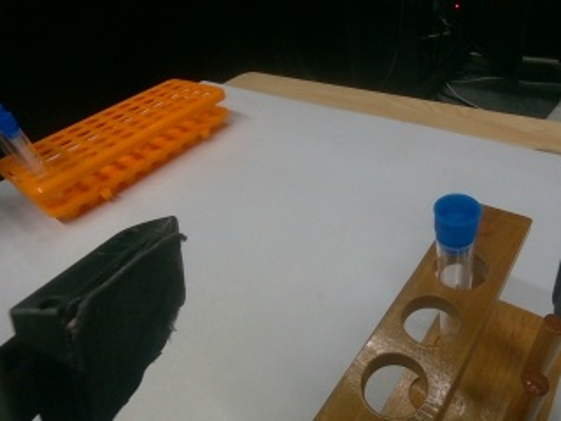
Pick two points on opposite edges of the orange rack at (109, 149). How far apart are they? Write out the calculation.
Real size ≈ 22.9 cm
Edge pixels: (25, 194), (220, 100)
Size in pixels = √((220 − 25)² + (194 − 100)²) = 216 px
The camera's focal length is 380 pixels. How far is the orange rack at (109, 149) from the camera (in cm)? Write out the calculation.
Distance = focal length × real size ÷ size in pixels = 380 × 22.9 ÷ 216 = 40.3 cm
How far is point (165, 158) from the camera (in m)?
0.458
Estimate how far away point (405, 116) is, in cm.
49.0
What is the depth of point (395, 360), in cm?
14.3
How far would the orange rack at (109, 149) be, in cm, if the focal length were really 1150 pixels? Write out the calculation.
Distance = focal length × real size ÷ size in pixels = 1150 × 22.9 ÷ 216 = 121.9 cm
